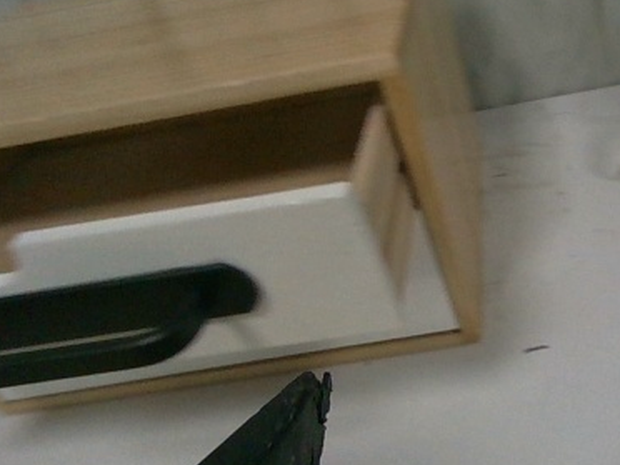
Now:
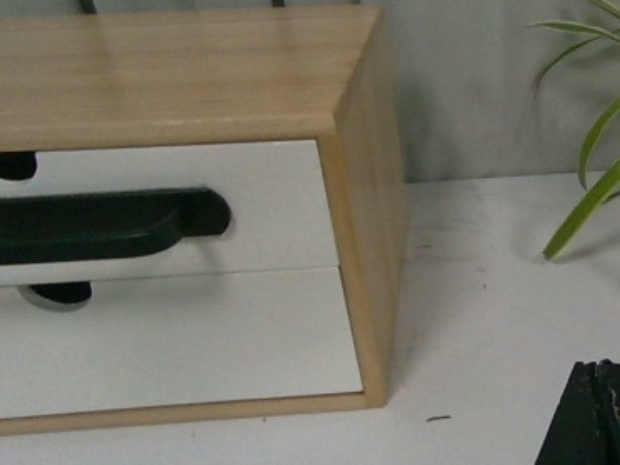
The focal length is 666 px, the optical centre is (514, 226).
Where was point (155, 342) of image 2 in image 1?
hidden
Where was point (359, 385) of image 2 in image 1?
[454, 324]
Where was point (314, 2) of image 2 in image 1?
out of view
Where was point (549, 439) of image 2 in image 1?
on the gripper
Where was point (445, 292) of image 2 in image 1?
[527, 220]
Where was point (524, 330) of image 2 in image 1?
[612, 252]
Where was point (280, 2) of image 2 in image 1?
out of view
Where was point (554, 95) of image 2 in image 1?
out of view
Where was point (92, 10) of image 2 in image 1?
out of view
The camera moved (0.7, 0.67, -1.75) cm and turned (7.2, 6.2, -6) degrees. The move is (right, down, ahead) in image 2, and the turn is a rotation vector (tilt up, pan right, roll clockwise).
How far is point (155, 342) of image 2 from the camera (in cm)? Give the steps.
Same point in image 1: hidden, so can't triangulate
Depth ≈ 42.4 cm
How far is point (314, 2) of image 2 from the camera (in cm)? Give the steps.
Same point in image 1: out of view, so can't triangulate
Depth ≈ 65.9 cm
